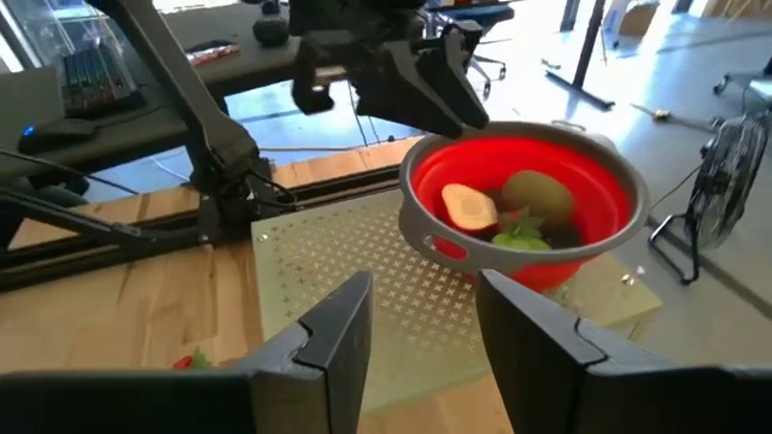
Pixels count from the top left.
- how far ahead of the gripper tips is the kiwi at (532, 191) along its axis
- 254 millimetres
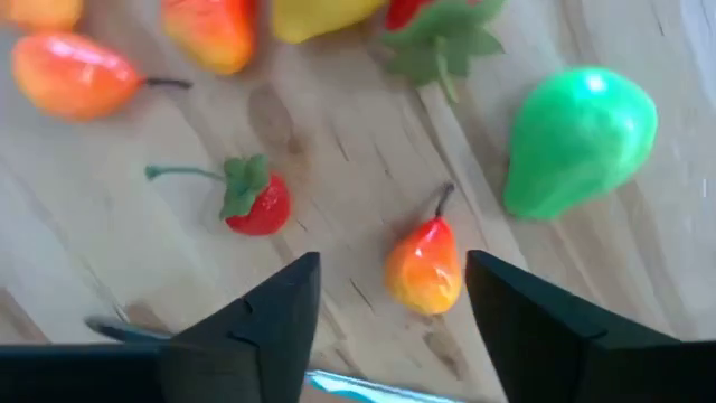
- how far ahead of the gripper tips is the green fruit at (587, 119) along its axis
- 29 millimetres
